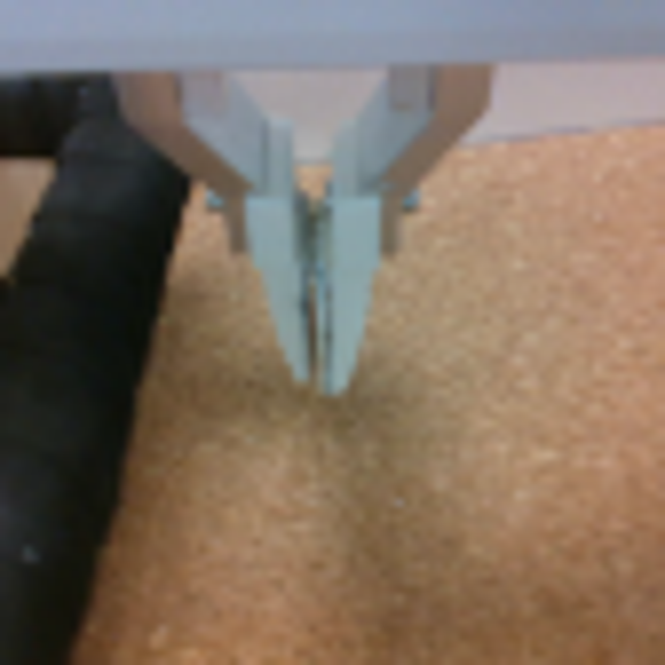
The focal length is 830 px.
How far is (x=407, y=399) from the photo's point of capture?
32.9 cm

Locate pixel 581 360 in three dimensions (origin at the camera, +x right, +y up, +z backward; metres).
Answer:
(0.095, -0.010, -0.330)

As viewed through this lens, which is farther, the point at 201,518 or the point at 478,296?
the point at 478,296

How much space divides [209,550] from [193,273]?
0.149 meters

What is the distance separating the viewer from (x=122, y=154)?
0.183 meters

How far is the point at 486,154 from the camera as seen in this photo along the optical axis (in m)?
0.423

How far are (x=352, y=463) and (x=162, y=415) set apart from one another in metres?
0.084

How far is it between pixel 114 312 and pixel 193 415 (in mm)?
187

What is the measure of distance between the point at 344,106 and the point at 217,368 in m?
0.153

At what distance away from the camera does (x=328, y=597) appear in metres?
0.279

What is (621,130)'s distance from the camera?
1.376 feet

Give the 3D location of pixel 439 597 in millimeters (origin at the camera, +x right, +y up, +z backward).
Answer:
(32, -87, -274)

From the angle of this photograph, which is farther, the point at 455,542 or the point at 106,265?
the point at 455,542

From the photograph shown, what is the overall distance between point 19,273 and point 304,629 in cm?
16.5

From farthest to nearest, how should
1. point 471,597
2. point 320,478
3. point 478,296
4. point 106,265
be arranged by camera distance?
point 478,296
point 320,478
point 471,597
point 106,265

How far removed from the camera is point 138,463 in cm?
32.9

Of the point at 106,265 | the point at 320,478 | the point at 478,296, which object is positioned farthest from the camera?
the point at 478,296

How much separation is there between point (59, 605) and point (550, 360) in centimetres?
24.4

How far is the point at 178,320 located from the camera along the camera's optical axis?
0.379 metres

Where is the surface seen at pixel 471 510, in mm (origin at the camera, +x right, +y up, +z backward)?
(46, -62, -293)

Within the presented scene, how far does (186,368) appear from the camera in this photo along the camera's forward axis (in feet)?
1.177

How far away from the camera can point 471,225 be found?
0.391 meters

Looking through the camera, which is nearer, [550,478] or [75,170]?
[75,170]
